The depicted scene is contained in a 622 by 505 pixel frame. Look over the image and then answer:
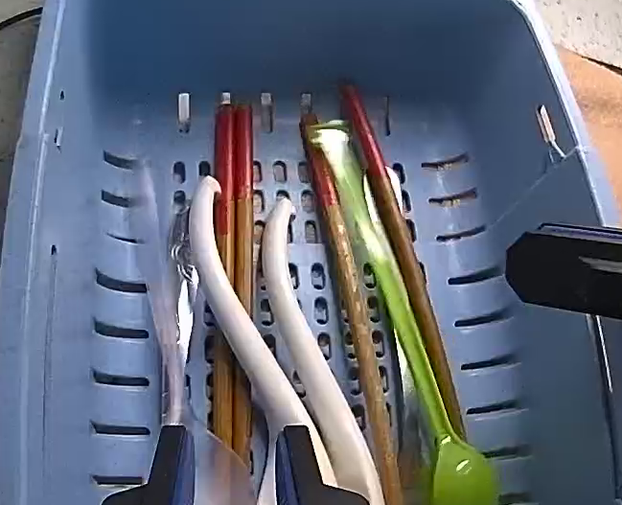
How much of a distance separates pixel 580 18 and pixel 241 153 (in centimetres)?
29.6

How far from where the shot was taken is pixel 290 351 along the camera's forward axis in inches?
7.86

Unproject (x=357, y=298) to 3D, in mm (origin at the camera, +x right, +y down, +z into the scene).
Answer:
(17, 17, 217)

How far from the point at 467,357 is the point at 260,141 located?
0.122 metres

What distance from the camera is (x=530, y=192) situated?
0.208m

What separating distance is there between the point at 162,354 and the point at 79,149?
0.077 metres

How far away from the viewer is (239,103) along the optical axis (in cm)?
24.9

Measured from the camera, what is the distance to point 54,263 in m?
0.148

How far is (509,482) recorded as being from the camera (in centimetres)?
20.2

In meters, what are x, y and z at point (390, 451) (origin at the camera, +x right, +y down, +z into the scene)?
(0.028, 0.067, 0.192)

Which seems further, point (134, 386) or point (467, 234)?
point (467, 234)

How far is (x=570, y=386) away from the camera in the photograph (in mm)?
182

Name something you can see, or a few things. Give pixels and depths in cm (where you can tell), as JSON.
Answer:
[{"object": "green spoon", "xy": [424, 383], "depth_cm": 21.0}, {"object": "blue basket", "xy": [54, 325], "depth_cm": 14.3}, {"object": "clear plastic spoon", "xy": [220, 504]}]

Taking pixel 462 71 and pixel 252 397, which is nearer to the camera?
pixel 252 397

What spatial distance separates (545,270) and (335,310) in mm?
95

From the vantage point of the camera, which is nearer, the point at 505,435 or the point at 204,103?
the point at 505,435

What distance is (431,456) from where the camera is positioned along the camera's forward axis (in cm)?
20.2

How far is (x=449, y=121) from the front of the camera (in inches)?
10.21
